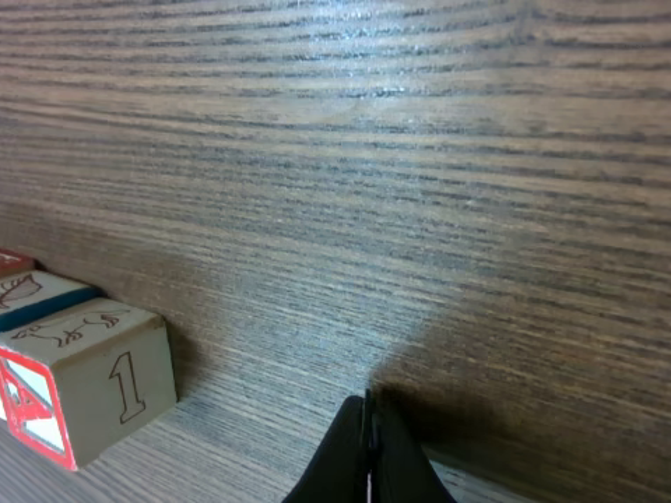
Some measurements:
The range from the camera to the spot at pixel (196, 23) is ninety-five millimetres.
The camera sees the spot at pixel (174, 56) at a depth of one hundred one millimetres.
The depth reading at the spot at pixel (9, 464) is two hundred twenty-nine millimetres.
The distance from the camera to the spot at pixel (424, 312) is eighty-six millimetres.
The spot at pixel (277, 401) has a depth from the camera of one hundred fifteen millimetres.
